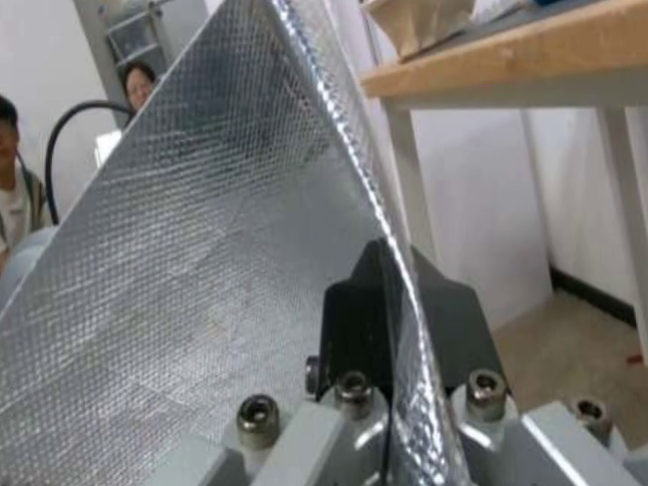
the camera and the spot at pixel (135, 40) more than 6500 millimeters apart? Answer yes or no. No.
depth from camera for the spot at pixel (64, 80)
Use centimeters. Roughly 330.6 centimeters.
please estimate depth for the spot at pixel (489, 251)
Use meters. Roughly 1.494 meters from the viewpoint.
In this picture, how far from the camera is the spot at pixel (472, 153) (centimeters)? I'd estimate 143.4 centimeters.
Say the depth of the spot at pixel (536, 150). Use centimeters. 147.4 centimeters or so.
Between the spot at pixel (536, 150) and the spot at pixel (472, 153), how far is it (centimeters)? Straight line: 21.9 centimeters.
